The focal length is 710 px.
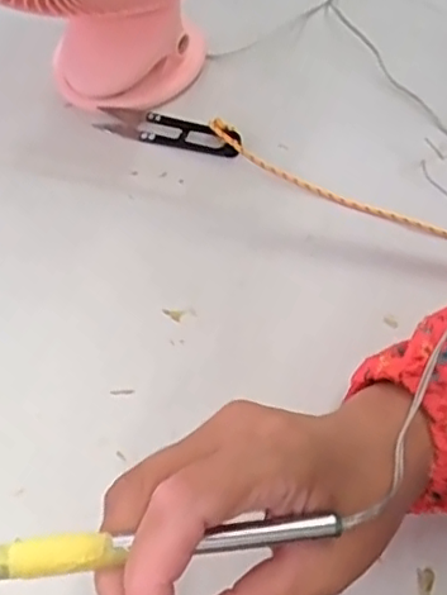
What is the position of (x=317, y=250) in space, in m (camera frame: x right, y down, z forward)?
(0.059, -0.030, 0.444)

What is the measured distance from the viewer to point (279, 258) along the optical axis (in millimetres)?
441

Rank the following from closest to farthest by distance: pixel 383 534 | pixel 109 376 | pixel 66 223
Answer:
pixel 383 534 → pixel 109 376 → pixel 66 223

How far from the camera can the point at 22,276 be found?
420 millimetres

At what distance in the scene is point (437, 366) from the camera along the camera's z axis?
310 mm

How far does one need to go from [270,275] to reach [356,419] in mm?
158

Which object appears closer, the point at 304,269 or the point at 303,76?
the point at 304,269

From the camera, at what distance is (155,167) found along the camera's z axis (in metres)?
0.46

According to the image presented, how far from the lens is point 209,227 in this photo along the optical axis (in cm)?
44.5

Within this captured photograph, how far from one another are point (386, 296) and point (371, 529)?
0.663ft

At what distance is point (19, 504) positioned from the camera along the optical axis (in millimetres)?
352

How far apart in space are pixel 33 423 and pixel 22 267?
0.325ft

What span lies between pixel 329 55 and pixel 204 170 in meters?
0.15

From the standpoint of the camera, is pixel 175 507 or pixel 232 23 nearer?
pixel 175 507

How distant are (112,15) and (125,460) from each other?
0.29m

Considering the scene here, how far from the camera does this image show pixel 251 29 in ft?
1.98

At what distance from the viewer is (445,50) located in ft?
1.73

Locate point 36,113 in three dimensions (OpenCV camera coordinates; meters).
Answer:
(-0.129, -0.127, 0.487)

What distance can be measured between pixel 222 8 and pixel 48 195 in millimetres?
262

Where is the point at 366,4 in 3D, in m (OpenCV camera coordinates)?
(0.113, -0.232, 0.559)

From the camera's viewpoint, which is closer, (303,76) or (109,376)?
(109,376)

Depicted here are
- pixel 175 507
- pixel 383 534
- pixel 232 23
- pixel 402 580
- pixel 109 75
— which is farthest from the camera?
pixel 232 23

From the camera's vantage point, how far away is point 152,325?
0.41 m
